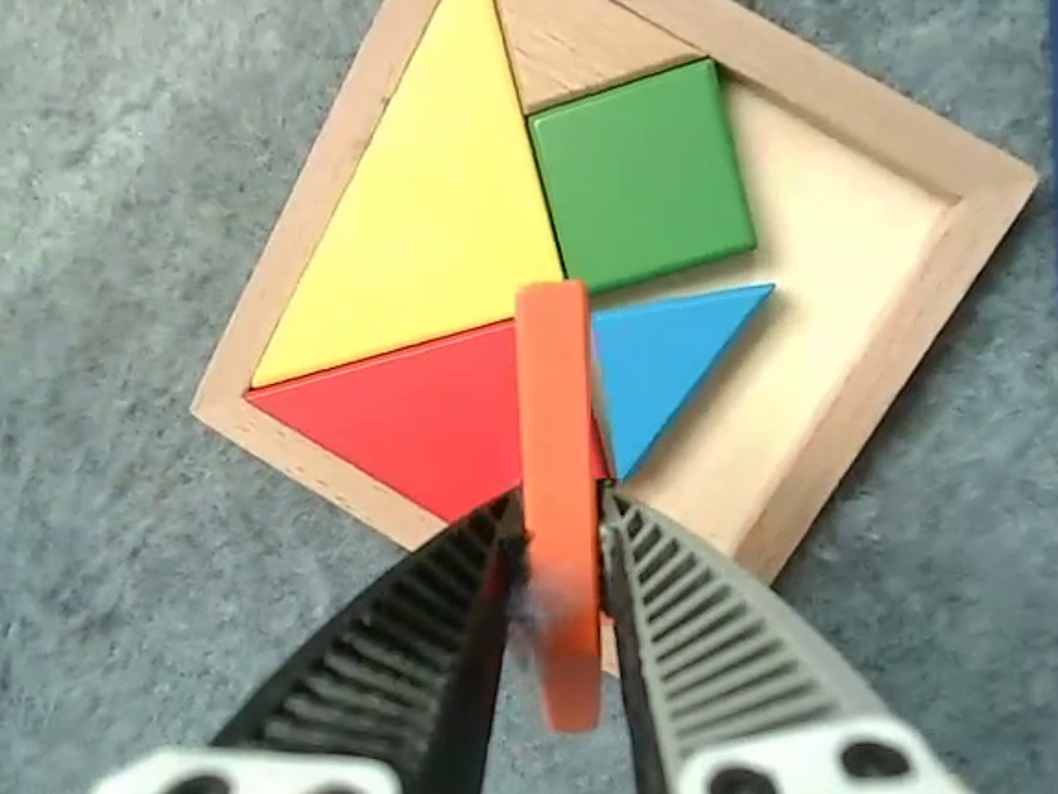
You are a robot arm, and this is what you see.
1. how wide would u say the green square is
Probably around 0.036 metres.
